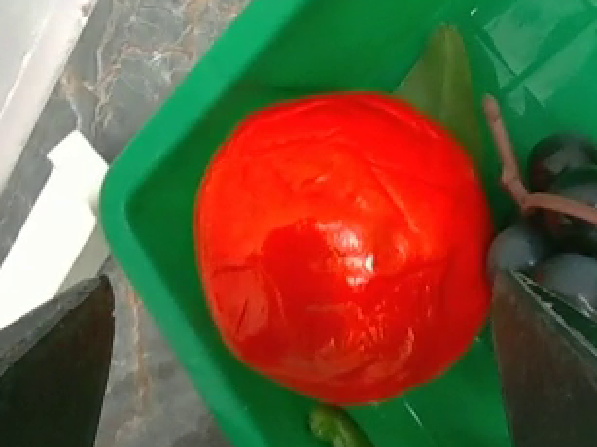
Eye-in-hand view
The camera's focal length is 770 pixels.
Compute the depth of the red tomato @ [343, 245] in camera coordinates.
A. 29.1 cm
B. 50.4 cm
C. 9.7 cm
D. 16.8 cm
D

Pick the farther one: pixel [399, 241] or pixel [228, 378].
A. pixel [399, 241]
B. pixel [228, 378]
B

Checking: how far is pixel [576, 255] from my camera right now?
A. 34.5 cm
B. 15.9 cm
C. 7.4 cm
B

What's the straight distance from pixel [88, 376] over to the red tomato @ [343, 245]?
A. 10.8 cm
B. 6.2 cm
B

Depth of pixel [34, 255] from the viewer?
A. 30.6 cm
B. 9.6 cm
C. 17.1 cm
A

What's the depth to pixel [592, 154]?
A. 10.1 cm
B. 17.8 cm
B

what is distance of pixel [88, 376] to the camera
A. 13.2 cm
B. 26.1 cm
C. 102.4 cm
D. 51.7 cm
A

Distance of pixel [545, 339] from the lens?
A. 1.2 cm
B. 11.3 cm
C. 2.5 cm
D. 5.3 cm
B

